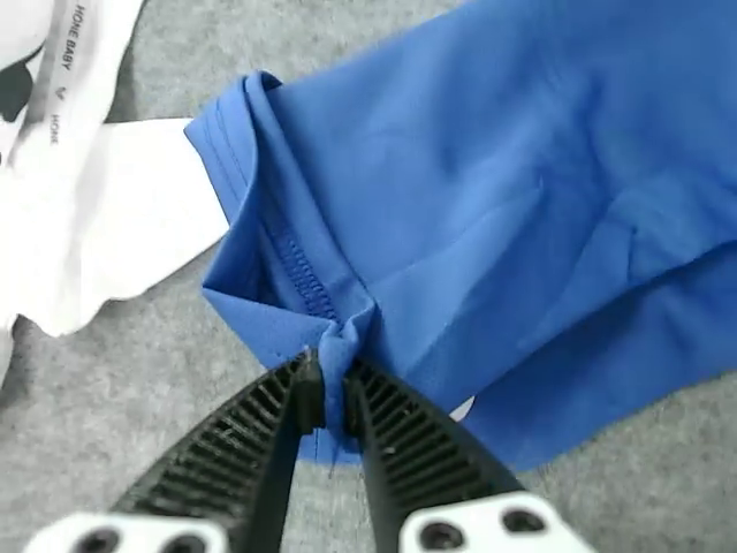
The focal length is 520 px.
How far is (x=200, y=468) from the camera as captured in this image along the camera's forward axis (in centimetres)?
8.7

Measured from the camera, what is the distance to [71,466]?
20.0 cm

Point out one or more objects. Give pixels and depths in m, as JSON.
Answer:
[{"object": "white shirt", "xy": [104, 220], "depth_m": 0.202}]

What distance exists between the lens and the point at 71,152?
19.8 cm

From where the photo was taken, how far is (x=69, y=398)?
0.203 metres

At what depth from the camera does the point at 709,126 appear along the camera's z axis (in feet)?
0.570

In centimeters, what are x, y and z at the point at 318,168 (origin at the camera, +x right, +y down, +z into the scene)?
(-1.3, -3.5, 18.0)

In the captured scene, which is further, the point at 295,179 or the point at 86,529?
the point at 295,179

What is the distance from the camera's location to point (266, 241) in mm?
173

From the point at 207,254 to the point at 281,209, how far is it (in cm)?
4.6

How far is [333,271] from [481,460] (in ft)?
0.313

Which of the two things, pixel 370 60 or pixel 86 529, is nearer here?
pixel 86 529

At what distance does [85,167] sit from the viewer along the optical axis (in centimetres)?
19.9

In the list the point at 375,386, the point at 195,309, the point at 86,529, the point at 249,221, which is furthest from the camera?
the point at 195,309

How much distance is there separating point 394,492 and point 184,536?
3.1cm

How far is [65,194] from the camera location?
0.632 feet

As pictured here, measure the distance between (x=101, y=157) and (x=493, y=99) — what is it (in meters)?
0.152

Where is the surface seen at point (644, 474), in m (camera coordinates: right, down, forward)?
(0.099, 0.070, 0.181)
